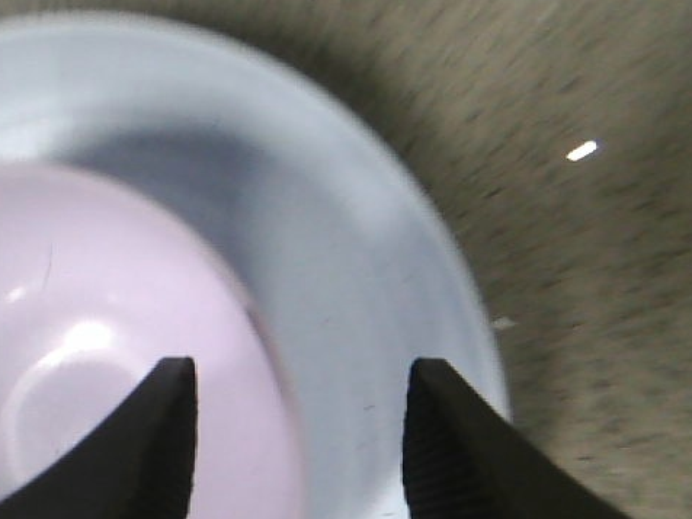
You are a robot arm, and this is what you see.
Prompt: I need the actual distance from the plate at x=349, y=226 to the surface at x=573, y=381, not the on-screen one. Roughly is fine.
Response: Straight line: 7 centimeters.

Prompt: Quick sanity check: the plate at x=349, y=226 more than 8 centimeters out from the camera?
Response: Yes

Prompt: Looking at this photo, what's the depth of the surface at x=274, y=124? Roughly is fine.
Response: The surface at x=274, y=124 sits about 19 centimeters away.

